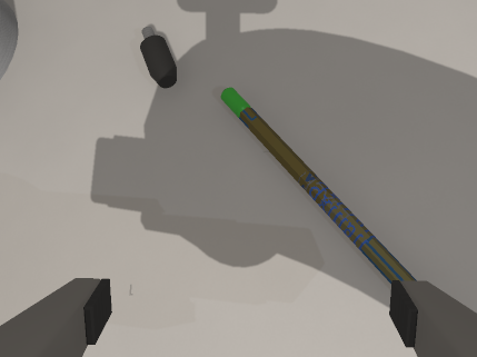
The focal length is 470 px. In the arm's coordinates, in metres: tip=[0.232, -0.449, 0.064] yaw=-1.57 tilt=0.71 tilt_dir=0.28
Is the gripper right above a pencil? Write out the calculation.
Pencil: at (317, 189)
Spot straight below the gripper: (278, 315)
Offset right in the image ≈ 0.016 m
Offset up in the image ≈ 0.043 m
Image right, in the arm's axes = (cos(yaw), sin(yaw)) = (cos(-1.57), sin(-1.57)) = (0.001, -1.000)
Image up, in the arm's axes = (-sin(yaw), cos(yaw)) = (1.000, 0.001)
Move = offset right · image right + offset up · image up = 0.016 · (0.001, -1.000) + 0.043 · (1.000, 0.001) = (0.043, -0.016) m
Target = tip + move = (0.232, -0.449) + (0.043, -0.016) = (0.275, -0.465) m
Length of the move = √(0.043² + (-0.016)²) = 0.046 m
Lined up (within 0.02 m)? 0.046 ≥ 0.02, so no
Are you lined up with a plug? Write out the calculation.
Plug: at (158, 58)
Spot straight below the gripper: (278, 315)
Offset right in the image ≈ -0.050 m
Offset up in the image ≈ 0.108 m
Image right, in the arm's axes = (cos(yaw), sin(yaw)) = (cos(-1.57), sin(-1.57)) = (0.001, -1.000)
Image up, in the arm's axes = (-sin(yaw), cos(yaw)) = (1.000, 0.001)
Move = offset right · image right + offset up · image up = -0.050 · (0.001, -1.000) + 0.108 · (1.000, 0.001) = (0.108, 0.050) m
Target = tip + move = (0.232, -0.449) + (0.108, 0.050) = (0.340, -0.399) m
Length of the move = √(0.108² + 0.050²) = 0.119 m
Lined up (within 0.02 m)? 0.119 ≥ 0.02, so no
